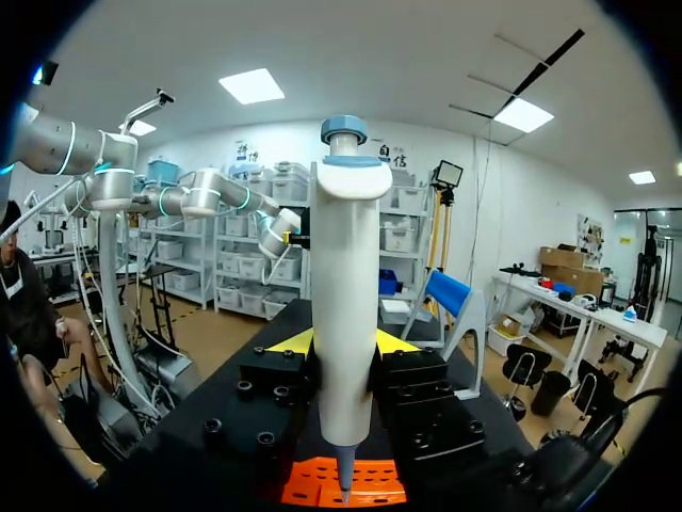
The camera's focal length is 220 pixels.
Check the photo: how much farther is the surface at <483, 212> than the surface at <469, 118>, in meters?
The gap is 0.46m.
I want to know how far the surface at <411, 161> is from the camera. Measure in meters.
Depth: 2.61m.
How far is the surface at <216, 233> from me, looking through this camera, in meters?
Roughly 2.35m from the viewpoint.
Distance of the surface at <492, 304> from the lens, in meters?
Depth: 2.51m.
